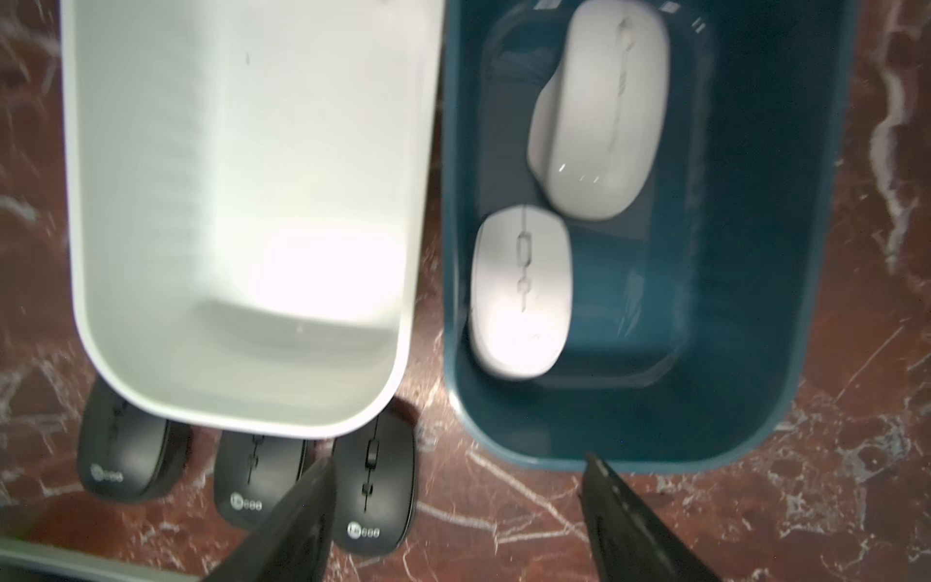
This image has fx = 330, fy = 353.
**Question:** how much to nudge the hand left or right for the dark teal plastic bin at 730,352
**Answer:** Roughly 14.8cm right for the dark teal plastic bin at 730,352.

**Question:** Along the gripper's pointing direction, how far is the fingertip plane from the dark teal plastic bin at 730,352?
**Answer:** 8.4cm forward.

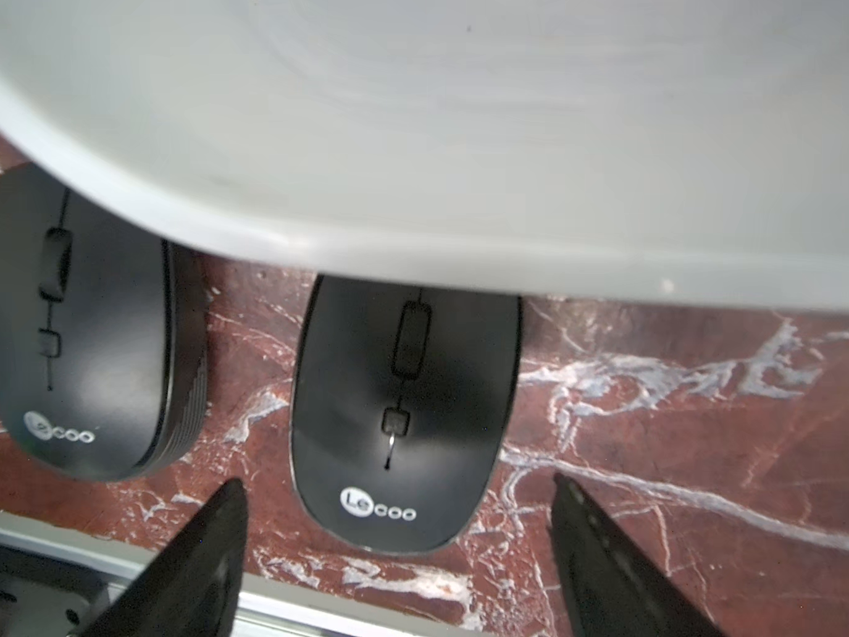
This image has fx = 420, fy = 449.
**Question:** how much to nudge the hand left or right for the neighbour mouse
**Answer:** Roughly 8.2cm left for the neighbour mouse.

**Question:** Along the gripper's pointing direction, how far is the fingertip plane from the neighbour mouse?
**Answer:** 2.4cm forward.

